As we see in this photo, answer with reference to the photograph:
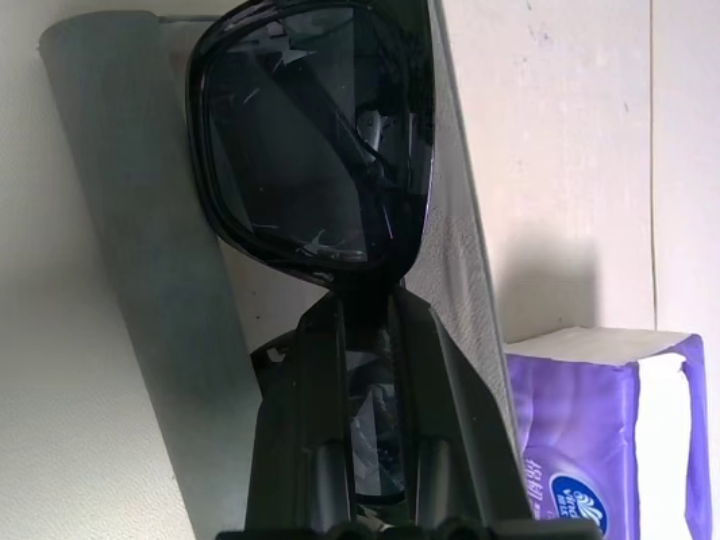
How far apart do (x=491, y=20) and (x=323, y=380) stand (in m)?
0.22

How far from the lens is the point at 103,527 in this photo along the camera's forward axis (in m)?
0.14

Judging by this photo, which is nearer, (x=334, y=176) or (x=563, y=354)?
(x=334, y=176)

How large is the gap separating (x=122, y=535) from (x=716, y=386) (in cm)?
48.4

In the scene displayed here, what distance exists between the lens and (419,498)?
0.266 feet

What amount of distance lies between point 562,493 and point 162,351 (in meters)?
0.17

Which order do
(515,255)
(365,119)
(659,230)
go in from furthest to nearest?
(659,230)
(515,255)
(365,119)

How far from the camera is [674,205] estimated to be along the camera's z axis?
1.321 ft

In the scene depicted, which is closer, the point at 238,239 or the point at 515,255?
the point at 238,239

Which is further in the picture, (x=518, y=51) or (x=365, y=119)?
(x=518, y=51)

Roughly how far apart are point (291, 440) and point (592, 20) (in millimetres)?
328

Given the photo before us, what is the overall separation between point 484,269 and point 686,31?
38.2 cm

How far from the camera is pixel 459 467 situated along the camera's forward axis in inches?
3.16

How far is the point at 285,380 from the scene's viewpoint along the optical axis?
0.315ft

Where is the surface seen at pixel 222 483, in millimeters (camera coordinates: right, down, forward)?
(-37, 57, 139)

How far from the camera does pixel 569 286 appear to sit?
0.30m

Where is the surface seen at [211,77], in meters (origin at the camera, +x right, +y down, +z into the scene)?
(-0.032, -0.042, 0.114)

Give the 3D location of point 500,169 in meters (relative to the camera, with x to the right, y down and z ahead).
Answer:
(0.067, -0.048, 0.259)

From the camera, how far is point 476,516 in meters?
0.07

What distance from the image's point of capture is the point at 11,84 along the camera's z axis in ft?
0.41

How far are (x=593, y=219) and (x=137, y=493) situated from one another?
0.28 m

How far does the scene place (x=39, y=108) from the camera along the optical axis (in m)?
0.13

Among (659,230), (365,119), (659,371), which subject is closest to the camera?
(365,119)
